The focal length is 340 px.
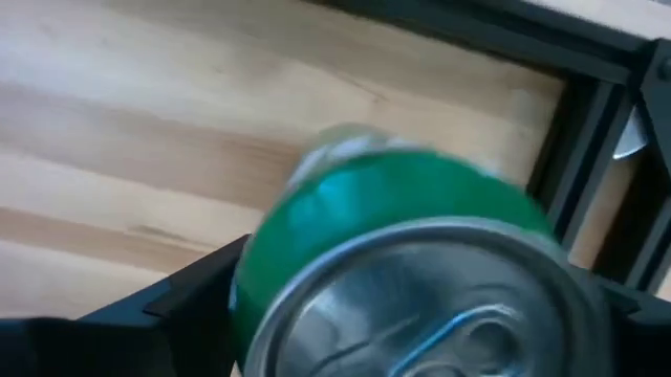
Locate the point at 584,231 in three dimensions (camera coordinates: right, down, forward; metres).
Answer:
(0.128, 0.022, 0.177)

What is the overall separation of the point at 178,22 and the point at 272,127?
0.059 m

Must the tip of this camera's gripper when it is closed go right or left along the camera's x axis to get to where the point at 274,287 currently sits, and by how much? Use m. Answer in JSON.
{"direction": "left", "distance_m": 0.023}

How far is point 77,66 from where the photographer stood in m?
0.148

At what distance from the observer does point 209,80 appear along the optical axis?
0.502 ft

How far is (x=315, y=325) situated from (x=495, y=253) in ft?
0.116

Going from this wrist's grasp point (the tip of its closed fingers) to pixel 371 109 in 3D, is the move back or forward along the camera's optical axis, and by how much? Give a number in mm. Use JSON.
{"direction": "forward", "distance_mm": 52}

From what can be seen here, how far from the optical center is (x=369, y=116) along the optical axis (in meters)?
0.161

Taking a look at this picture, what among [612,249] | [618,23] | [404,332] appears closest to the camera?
[404,332]

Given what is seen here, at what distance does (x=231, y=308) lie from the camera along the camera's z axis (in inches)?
2.89

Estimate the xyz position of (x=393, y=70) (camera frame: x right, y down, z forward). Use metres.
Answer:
(0.024, -0.055, 0.157)

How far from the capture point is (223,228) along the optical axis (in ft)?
0.558

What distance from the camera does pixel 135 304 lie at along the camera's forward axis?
0.203ft

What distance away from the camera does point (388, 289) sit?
0.062 meters

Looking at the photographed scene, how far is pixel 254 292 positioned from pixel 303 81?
0.114m

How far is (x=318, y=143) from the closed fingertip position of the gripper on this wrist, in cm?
7.0

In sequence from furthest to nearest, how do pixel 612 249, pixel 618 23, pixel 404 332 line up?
pixel 612 249, pixel 618 23, pixel 404 332

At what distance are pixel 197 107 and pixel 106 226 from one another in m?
0.076

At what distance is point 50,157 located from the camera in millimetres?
157

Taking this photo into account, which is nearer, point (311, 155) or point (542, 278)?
point (542, 278)

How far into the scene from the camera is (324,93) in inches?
6.21

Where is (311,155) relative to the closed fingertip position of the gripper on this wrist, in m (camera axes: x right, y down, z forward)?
(-0.024, -0.035, 0.051)

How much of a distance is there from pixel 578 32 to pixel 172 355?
182 millimetres

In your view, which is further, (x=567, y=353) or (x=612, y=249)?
(x=612, y=249)

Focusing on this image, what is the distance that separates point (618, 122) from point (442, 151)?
0.077 metres

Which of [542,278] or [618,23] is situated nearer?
[542,278]

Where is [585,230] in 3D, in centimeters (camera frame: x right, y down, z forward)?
(12.8, 2.2, 17.7)
